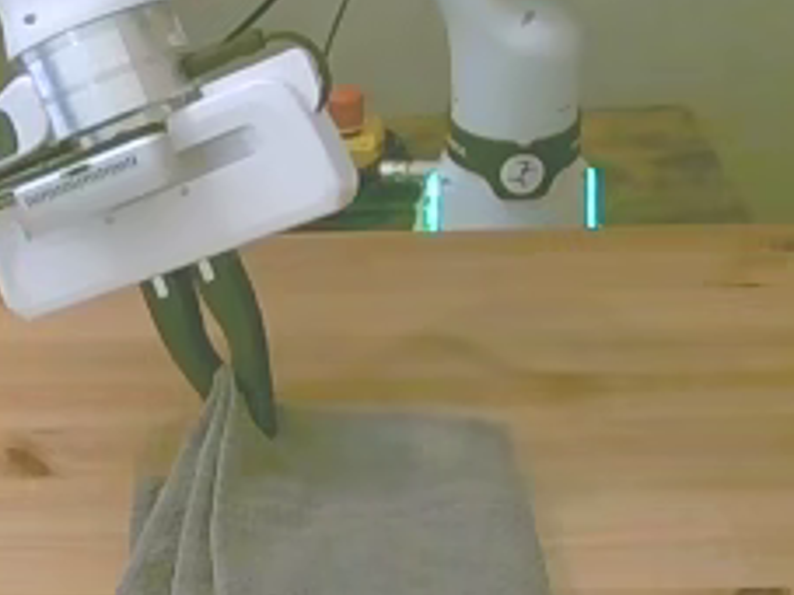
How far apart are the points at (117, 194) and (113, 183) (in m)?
0.006
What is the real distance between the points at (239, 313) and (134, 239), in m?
0.065
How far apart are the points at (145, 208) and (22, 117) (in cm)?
7.4
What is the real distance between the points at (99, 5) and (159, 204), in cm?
10.1
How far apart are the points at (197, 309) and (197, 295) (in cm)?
1.6
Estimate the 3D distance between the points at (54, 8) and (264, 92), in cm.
10.6
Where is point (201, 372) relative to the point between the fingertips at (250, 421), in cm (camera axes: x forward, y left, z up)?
-1.2, 2.5, 2.6
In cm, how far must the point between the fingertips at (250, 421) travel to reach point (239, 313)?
6.1
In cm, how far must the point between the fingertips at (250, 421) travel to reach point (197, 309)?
6.5
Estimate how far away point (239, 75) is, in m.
0.662
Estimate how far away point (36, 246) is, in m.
0.716
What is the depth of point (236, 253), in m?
0.706
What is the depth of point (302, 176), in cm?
66.4
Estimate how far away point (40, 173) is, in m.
0.692
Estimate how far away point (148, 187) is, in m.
0.689
